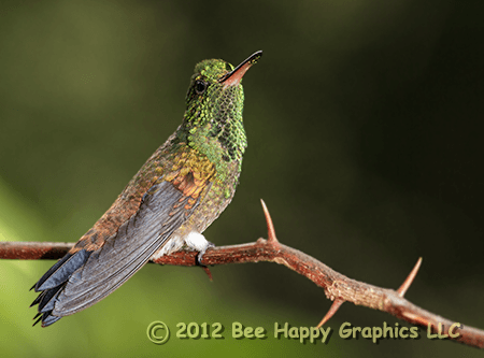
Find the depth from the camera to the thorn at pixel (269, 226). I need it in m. about 0.145 m
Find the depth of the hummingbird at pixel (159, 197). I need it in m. about 0.172 m
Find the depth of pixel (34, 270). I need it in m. about 0.224 m
